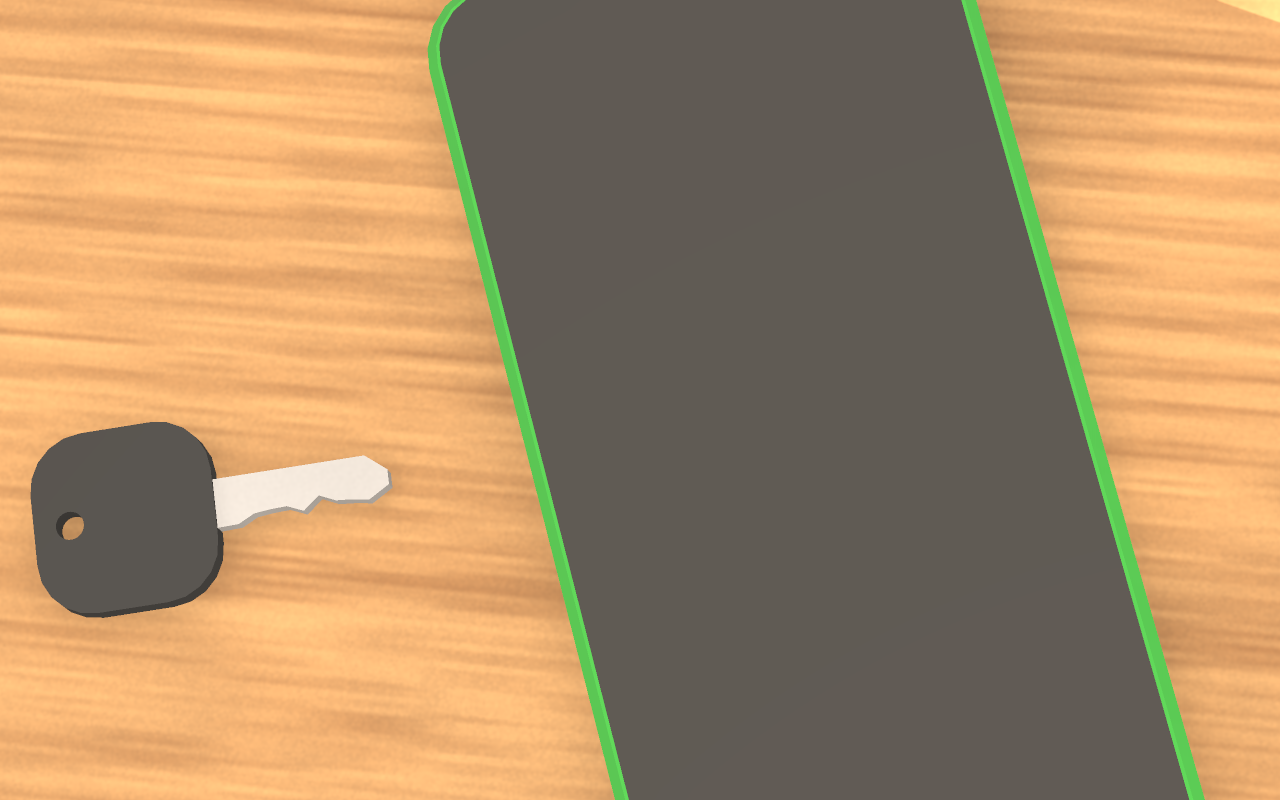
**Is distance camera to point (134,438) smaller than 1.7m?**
yep

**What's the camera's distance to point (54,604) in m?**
0.697m

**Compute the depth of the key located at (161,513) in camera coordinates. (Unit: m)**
0.694m

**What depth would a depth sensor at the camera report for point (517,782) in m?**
0.682m

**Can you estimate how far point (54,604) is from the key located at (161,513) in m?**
0.020m

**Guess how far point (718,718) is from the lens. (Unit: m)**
0.672m

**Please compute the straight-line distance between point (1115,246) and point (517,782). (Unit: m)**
0.110m

